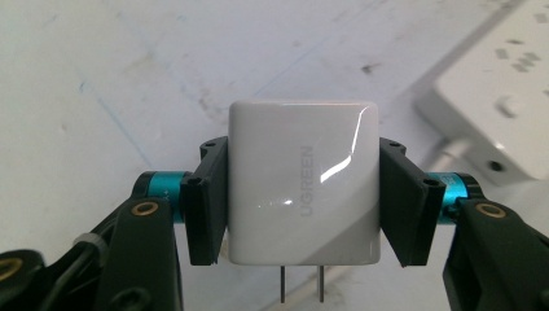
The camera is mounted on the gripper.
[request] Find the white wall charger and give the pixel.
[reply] (302, 191)
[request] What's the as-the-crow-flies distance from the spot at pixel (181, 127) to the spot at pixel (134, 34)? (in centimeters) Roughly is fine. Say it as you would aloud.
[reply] nine centimetres
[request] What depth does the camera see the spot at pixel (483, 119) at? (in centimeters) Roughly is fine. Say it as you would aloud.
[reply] seventeen centimetres
